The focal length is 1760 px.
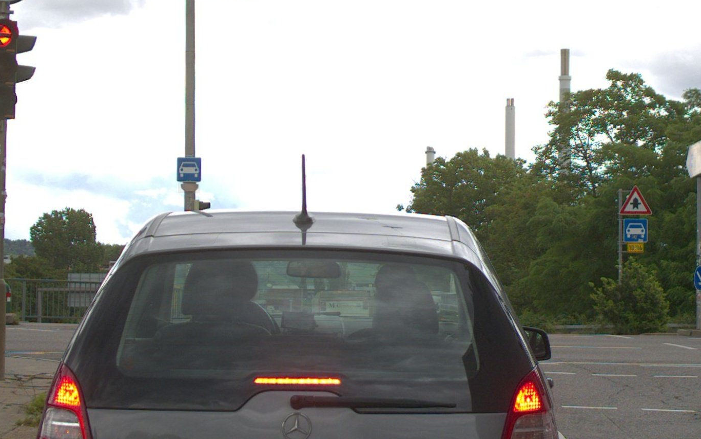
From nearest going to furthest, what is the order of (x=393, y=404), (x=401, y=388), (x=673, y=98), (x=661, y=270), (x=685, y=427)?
(x=393, y=404) < (x=401, y=388) < (x=685, y=427) < (x=661, y=270) < (x=673, y=98)

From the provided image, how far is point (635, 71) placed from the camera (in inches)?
2923

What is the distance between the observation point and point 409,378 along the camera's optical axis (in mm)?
5140

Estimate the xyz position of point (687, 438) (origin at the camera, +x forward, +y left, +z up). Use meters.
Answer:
(13.43, -2.59, -1.67)

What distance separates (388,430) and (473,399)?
14.0 inches

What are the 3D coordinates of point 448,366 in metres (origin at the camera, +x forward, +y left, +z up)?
(5.19, -0.29, -0.43)

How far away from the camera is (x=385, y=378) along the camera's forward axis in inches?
205

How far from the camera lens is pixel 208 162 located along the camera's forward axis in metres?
43.6

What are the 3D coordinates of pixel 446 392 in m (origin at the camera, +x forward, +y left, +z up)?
(5.15, -0.28, -0.50)

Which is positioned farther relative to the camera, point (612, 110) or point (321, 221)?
point (612, 110)

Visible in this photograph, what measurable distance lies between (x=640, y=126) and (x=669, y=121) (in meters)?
1.26

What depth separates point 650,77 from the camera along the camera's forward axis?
7522 centimetres

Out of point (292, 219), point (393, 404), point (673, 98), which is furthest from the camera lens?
point (673, 98)

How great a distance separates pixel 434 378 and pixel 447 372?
0.05 metres

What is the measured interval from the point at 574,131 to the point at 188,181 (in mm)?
33150

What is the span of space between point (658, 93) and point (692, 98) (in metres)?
1.46

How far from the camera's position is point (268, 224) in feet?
19.2

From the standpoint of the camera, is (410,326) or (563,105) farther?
(563,105)

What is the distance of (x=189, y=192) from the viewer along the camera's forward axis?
43639mm

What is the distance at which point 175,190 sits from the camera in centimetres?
4345

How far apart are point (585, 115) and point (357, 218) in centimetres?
6803

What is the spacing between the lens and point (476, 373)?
17.1ft

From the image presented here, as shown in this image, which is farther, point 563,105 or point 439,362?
point 563,105
